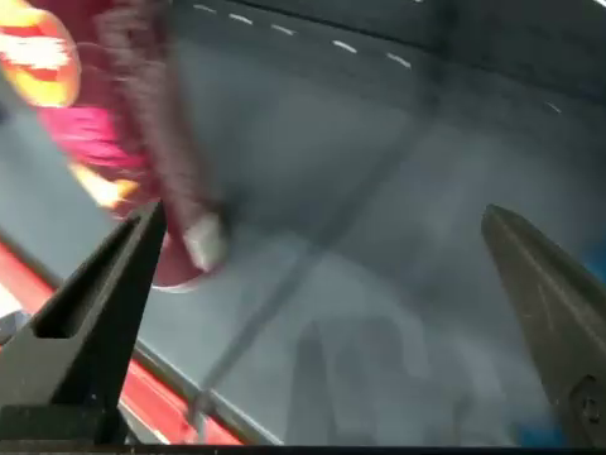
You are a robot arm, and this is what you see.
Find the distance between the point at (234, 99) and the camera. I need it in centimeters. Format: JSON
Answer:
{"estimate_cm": 43.0}
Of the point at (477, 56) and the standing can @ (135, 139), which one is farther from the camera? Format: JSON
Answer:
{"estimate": "point at (477, 56)"}
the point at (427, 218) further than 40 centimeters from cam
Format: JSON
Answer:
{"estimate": false}
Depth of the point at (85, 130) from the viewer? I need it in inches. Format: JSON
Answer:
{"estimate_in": 7.3}
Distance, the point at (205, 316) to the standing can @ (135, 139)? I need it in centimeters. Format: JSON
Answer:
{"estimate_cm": 13.0}
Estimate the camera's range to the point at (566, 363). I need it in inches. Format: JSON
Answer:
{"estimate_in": 3.4}
